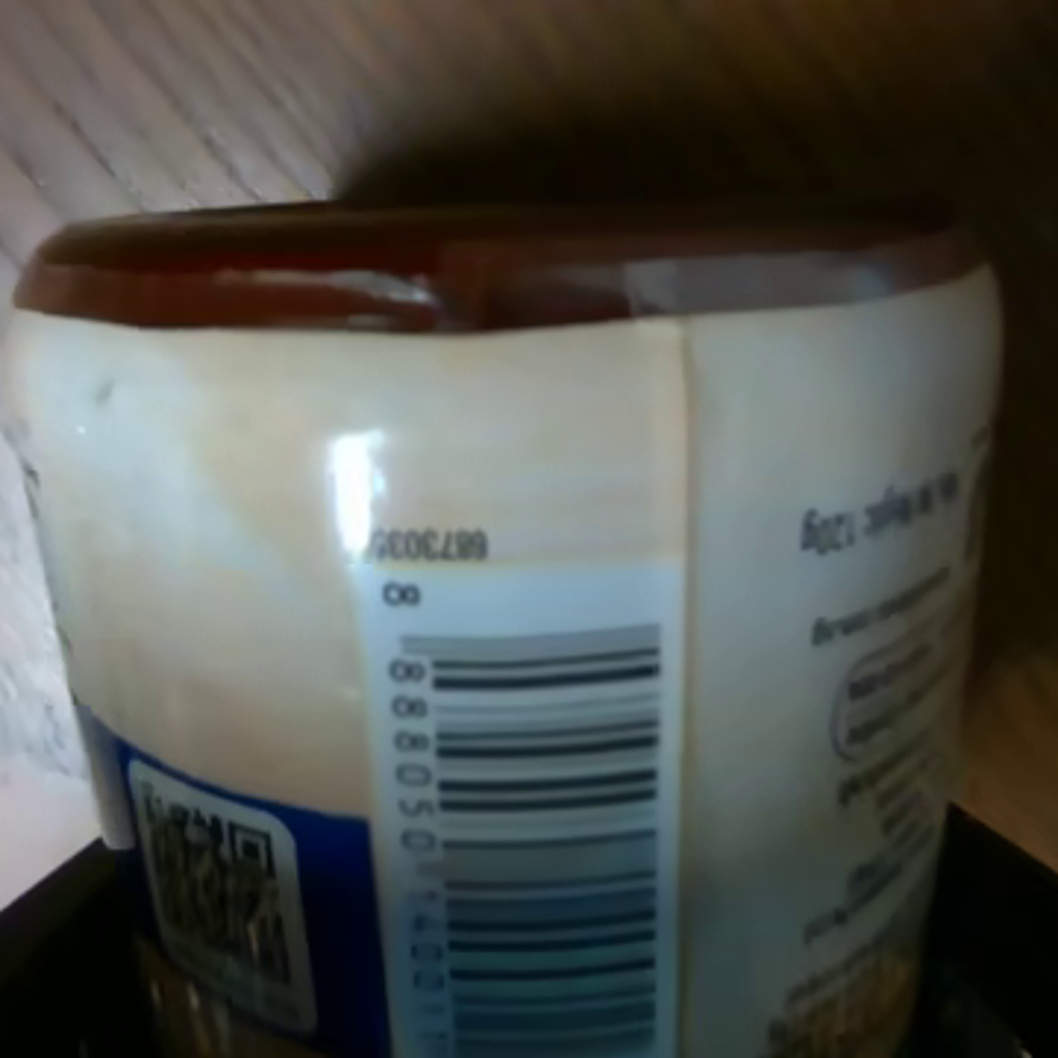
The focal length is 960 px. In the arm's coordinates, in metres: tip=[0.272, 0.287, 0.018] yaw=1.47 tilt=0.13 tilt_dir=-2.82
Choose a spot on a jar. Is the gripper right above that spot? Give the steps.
Jar: at (515, 504)
Going straight down, the gripper lands at: (518, 730)
Offset right in the image ≈ 0.002 m
Offset up in the image ≈ 0.048 m
Image right, in the arm's axes = (cos(yaw), sin(yaw)) = (cos(1.47), sin(1.47)) = (0.101, 0.995)
Image up, in the arm's axes = (-sin(yaw), cos(yaw)) = (-0.995, 0.101)
Move = offset right × image right + offset up × image up = 0.002 × (0.101, 0.995) + 0.048 × (-0.995, 0.101) = (-0.048, 0.007) m
Goal = tip + move = (0.272, 0.287) + (-0.048, 0.007) = (0.224, 0.294) m
Length of the move = √((-0.048)² + 0.007²) = 0.049 m
Lined up (within 0.02 m)? 0.049 ≥ 0.02, so no
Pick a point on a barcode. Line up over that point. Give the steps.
Barcode: at (530, 853)
Going straight down, the gripper lands at: (518, 730)
Offset right in the image ≈ 0.003 m
Offset up in the image ≈ 0.027 m (measured in the arm's xy plane; from this camera angle, the point appears below the landing spot)
Image right, in the arm's axes = (cos(yaw), sin(yaw)) = (cos(1.47), sin(1.47)) = (0.101, 0.995)
Image up, in the arm's axes = (-sin(yaw), cos(yaw)) = (-0.995, 0.101)
Move = offset right × image right + offset up × image up = 0.003 × (0.101, 0.995) + 0.027 × (-0.995, 0.101) = (-0.027, 0.006) m
Goal = tip + move = (0.272, 0.287) + (-0.027, 0.006) = (0.245, 0.293) m
Length of the move = √((-0.027)² + 0.006²) = 0.028 m
Lined up already (within 0.02 m)? 0.028 ≥ 0.02, so no
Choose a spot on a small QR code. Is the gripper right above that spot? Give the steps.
Small QR code: at (213, 880)
Going straight down, the gripper lands at: (518, 730)
Offset right in the image ≈ -0.017 m
Offset up in the image ≈ 0.021 m (measured in the arm's xy plane; from this camera angle, the point appears below the landing spot)
Image right, in the arm's axes = (cos(yaw), sin(yaw)) = (cos(1.47), sin(1.47)) = (0.101, 0.995)
Image up, in the arm's axes = (-sin(yaw), cos(yaw)) = (-0.995, 0.101)
Move = offset right × image right + offset up × image up = -0.017 × (0.101, 0.995) + 0.021 × (-0.995, 0.101) = (-0.023, -0.015) m
Goal = tip + move = (0.272, 0.287) + (-0.023, -0.015) = (0.249, 0.272) m
Length of the move = √((-0.023)² + (-0.015)²) = 0.027 m
Lined up (within 0.02 m)? 0.027 ≥ 0.02, so no
